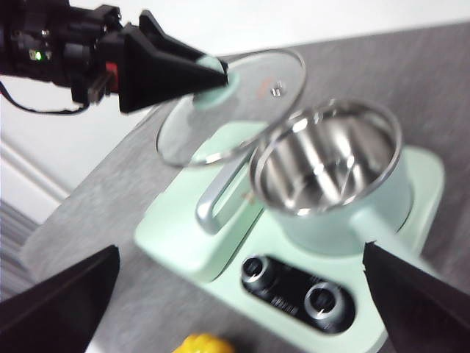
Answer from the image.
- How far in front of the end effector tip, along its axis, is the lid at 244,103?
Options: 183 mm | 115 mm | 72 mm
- 183 mm
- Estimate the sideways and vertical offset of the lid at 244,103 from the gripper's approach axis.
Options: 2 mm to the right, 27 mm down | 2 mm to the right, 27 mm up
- 2 mm to the right, 27 mm up
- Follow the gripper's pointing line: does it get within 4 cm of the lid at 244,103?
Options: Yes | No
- Yes
